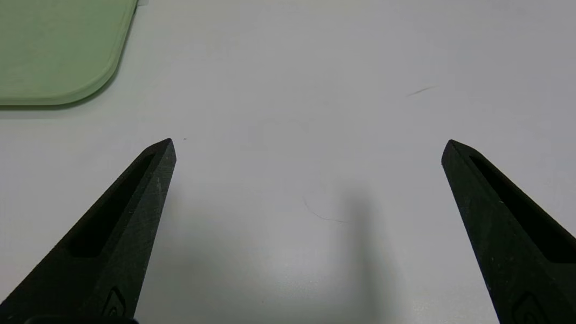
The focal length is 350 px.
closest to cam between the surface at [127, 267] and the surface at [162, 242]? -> the surface at [127, 267]
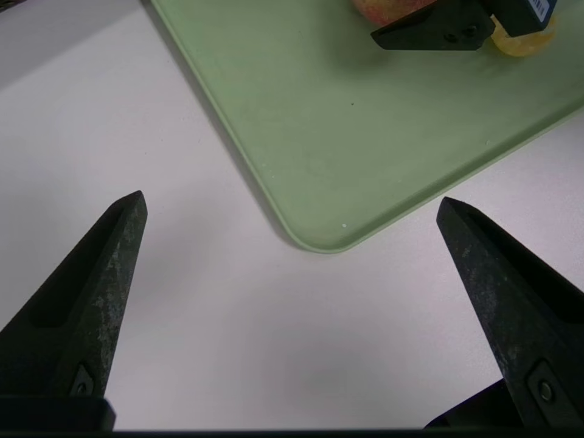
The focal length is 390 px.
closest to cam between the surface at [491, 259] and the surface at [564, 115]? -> the surface at [491, 259]
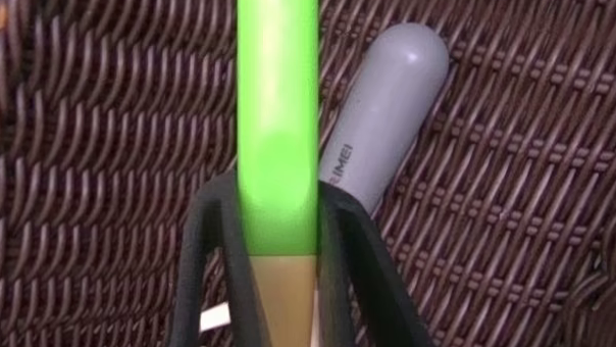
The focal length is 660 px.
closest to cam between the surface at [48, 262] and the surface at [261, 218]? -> the surface at [261, 218]
